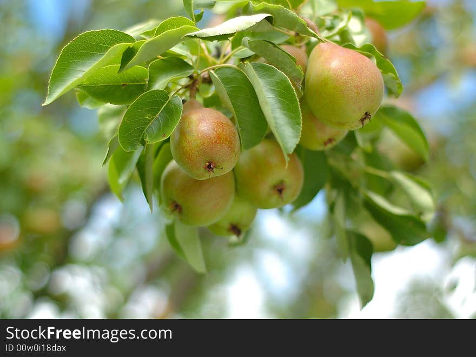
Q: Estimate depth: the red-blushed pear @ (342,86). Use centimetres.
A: 52.0
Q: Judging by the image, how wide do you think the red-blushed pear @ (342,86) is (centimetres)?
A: 5.4
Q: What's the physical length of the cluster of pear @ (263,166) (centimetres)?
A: 18.1
